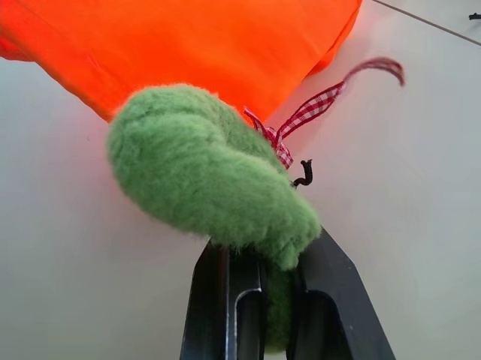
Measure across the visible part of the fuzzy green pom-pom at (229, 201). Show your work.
Actual size ≈ 5.0 cm
Opposite edges: (130, 98), (293, 268)
Size in pixels = √((293 - 130)² + (268 - 98)²) = 236 px
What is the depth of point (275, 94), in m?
0.141
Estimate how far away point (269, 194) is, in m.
0.058
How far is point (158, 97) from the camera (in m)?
0.063
